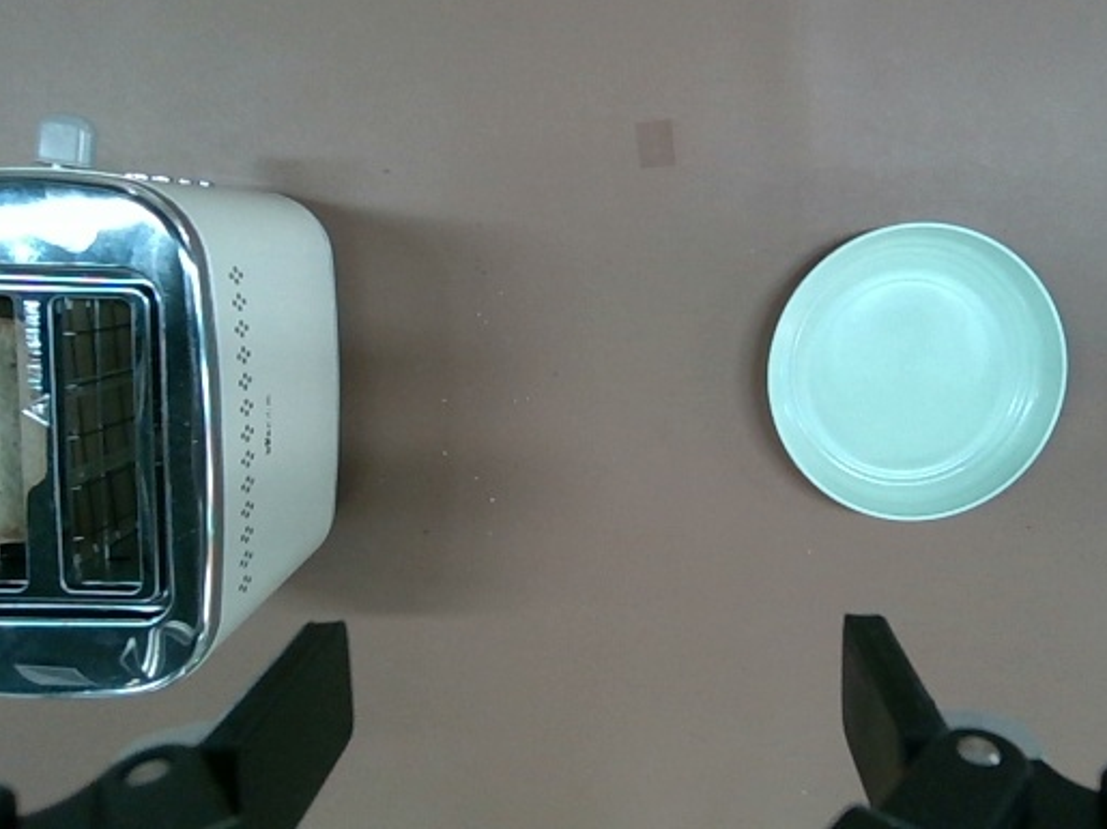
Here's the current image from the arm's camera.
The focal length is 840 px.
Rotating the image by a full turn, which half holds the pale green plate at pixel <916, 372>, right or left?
right
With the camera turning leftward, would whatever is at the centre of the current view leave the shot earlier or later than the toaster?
earlier
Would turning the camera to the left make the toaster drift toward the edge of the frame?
no
